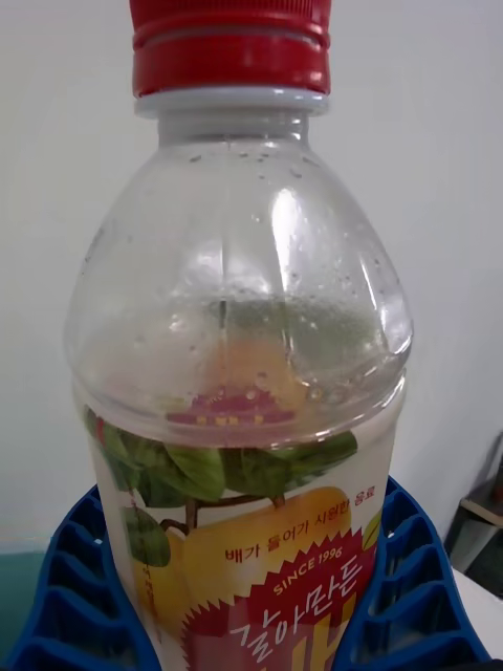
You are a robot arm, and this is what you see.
The camera is separated from the surface at (420,437) by 75.0 centimetres.
Relative to the camera, the surface at (59,193) sits at a depth of 22.7 centimetres.
Measured point to point, the surface at (419,19) and the surface at (112,161) are 32.7 centimetres apart.
Looking through the camera, the surface at (116,2) is about 21.8 centimetres away.
Looking through the camera, the surface at (419,19) is about 37.2 centimetres away.
Measured point to point, the surface at (66,434) and the surface at (420,437) are 65.5 centimetres apart.
Between the surface at (112,161) and the surface at (485,243), the one lying at greater depth is the surface at (485,243).
The distance from the camera to the surface at (66,434) is 27.4 centimetres.
